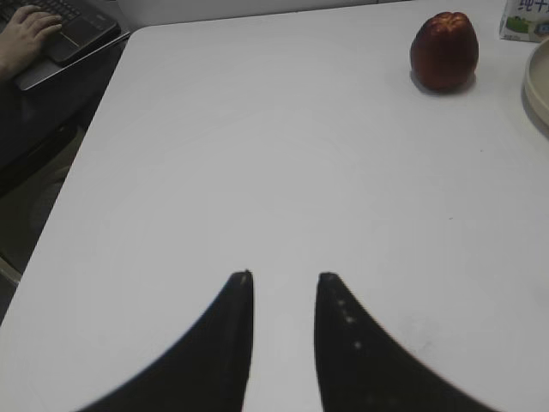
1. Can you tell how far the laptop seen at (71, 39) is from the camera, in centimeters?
69.3 cm
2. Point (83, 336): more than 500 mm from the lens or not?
nope
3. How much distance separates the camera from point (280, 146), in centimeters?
44.5 cm
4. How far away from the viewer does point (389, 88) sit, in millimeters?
475 mm
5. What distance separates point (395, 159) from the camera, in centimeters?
40.9 cm
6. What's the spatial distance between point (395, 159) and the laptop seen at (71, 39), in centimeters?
57.2 cm
